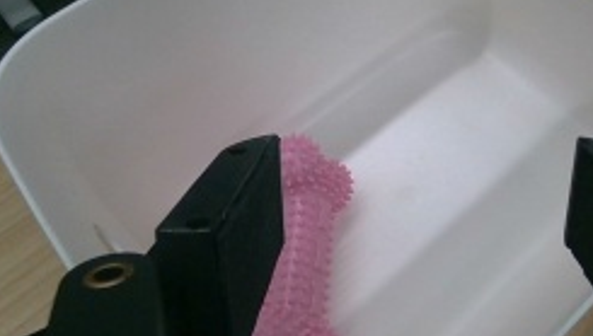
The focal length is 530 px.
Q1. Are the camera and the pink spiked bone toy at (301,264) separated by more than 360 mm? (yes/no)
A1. no

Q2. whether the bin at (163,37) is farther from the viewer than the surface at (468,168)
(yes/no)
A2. no

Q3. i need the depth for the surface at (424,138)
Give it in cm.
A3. 31.1 cm

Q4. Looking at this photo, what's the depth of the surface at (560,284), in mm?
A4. 268 mm

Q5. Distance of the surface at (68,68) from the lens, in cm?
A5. 19.9 cm

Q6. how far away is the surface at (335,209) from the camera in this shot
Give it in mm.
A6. 265 mm

